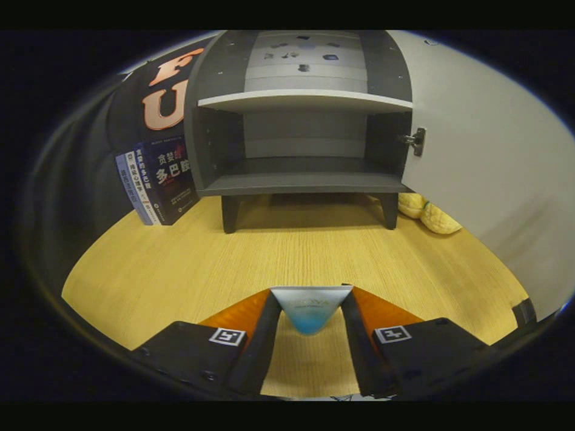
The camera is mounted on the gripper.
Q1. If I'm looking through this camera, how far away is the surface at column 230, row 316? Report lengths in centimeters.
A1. 10.3 cm

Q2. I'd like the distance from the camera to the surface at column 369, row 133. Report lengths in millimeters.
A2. 533 mm

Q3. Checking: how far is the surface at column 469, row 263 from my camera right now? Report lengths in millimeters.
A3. 263 mm

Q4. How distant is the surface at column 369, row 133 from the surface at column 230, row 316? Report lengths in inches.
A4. 24.9 in

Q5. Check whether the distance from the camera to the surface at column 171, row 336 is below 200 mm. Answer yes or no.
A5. Yes

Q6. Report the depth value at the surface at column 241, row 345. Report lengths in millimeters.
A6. 70 mm

